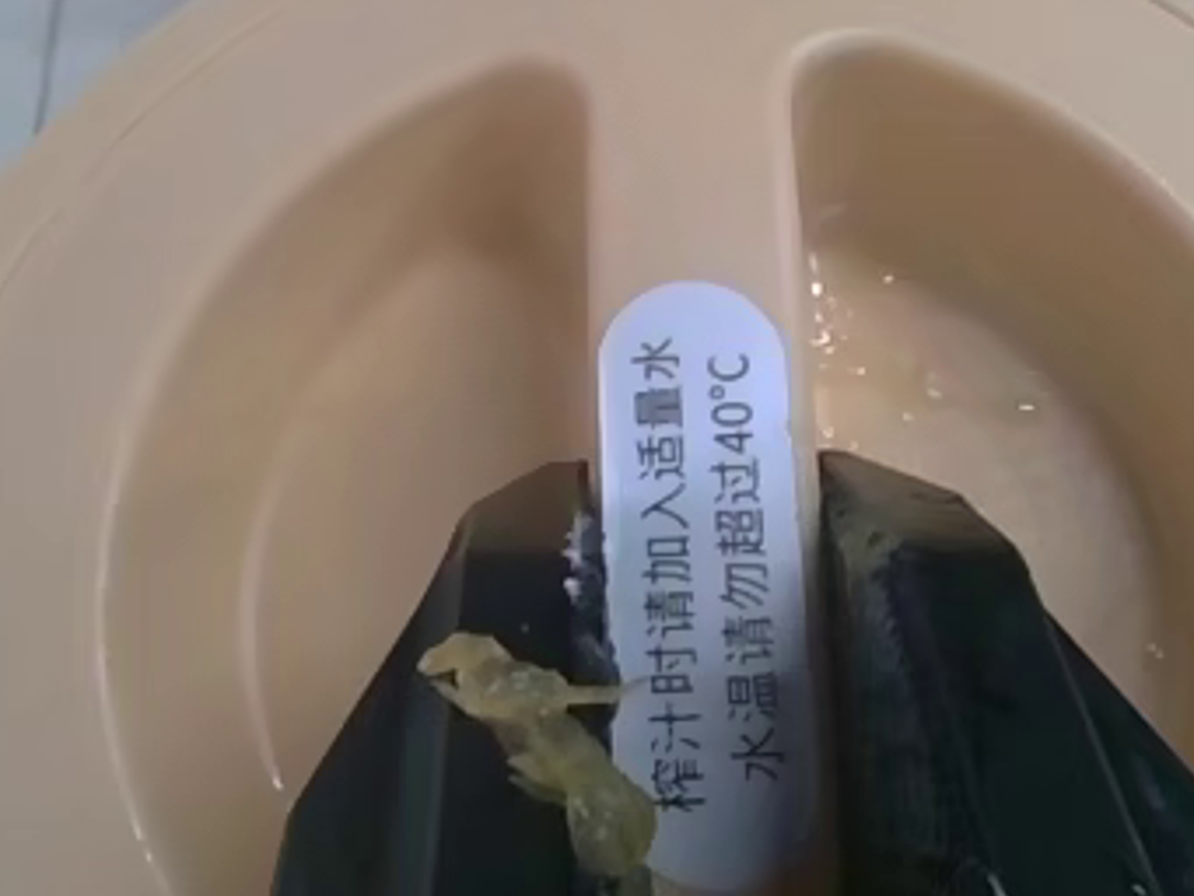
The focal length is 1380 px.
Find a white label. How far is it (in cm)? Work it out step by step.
Position in the image: (702, 530)
Edges: (688, 281), (723, 889)
Size in the image = sqrt((723 - 688)**2 + (889 - 281)**2) = 609 px
Physical size ~ 4.3 cm
Distance = focal length * physical size / size in the image = 1380 * 4.3 / 609 = 9.7 cm
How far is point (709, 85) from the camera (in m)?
0.113
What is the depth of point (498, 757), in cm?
6.8
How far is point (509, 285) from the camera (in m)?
0.127
